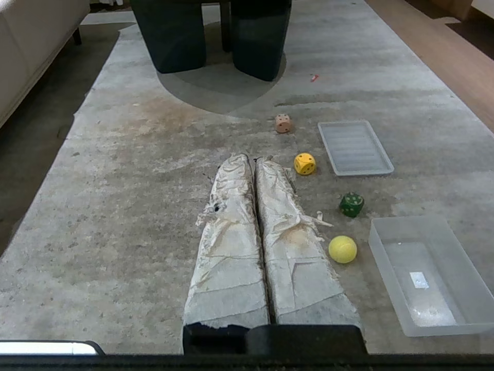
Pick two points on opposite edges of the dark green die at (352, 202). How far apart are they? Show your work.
True size ~ 6.5 cm
Endpoints: (345, 215), (357, 193)
Size in pixels = sqrt((357 - 345)**2 + (215 - 193)**2) = 25 px
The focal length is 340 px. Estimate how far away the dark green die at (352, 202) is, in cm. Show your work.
Depth = focal length * true size / size in pixels = 340 * 6.5 / 25 = 88.4 cm
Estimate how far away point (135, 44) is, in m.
1.816
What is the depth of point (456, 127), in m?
1.146
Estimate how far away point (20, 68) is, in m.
1.173
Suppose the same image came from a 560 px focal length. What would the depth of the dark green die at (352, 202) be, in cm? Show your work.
Depth = focal length * true size / size in pixels = 560 * 6.5 / 25 = 145.6 cm
